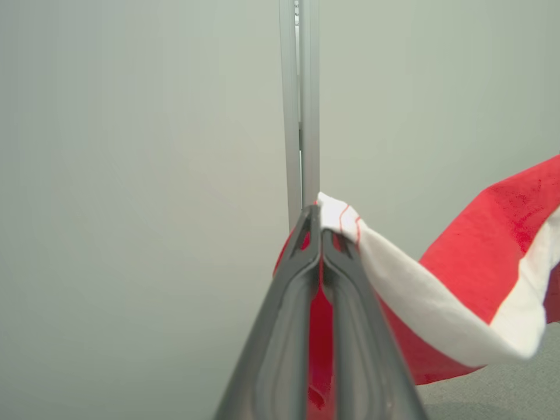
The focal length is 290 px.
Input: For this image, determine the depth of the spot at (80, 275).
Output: Close to 48.6 cm.
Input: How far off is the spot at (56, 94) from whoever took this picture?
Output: Roughly 41.0 cm from the viewpoint.
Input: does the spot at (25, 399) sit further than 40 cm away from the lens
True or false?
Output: True
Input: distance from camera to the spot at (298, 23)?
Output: The spot at (298, 23) sits about 49.0 cm away.
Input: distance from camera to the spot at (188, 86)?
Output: About 45.8 cm from the camera.
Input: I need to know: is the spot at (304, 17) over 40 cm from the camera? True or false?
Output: True
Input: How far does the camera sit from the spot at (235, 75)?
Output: Depth: 47.6 cm.
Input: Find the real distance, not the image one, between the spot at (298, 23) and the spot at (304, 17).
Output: 1.5 cm or so.
